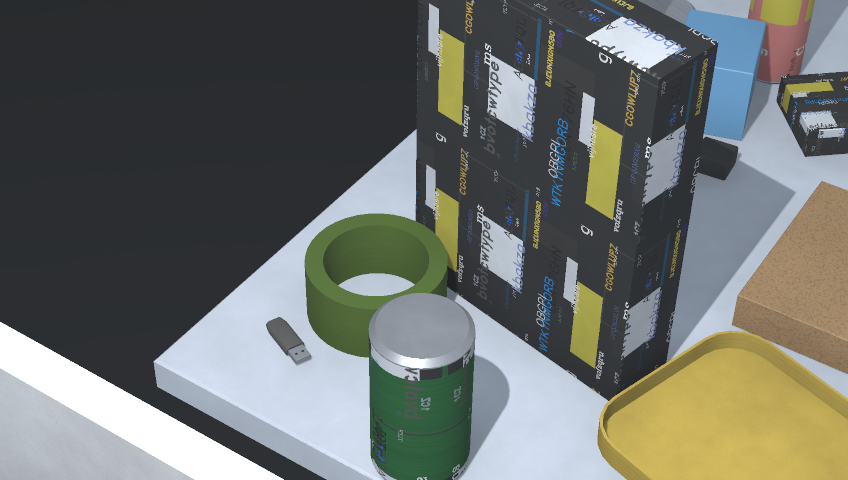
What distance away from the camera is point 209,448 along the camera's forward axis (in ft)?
2.072

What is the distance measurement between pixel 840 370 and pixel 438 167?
12.53 inches

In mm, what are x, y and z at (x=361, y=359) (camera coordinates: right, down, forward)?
(-44, 85, 1112)

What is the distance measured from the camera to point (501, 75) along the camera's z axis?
1.004 m

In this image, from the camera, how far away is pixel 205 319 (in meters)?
1.141

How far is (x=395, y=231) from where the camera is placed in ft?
3.771

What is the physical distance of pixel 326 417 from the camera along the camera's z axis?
1.070m

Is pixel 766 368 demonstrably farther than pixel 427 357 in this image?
Yes

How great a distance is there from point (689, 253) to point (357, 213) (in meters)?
0.260

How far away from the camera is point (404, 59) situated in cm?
253.9

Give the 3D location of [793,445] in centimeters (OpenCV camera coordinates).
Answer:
(24.8, 13.8, 105.3)

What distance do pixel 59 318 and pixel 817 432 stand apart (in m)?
1.265

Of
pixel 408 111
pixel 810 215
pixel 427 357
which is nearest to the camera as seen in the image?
pixel 427 357

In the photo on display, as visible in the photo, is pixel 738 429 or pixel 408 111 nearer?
pixel 738 429

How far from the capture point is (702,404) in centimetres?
108.0

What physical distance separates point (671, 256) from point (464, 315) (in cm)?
15.2

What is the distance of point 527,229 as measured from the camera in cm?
106.1

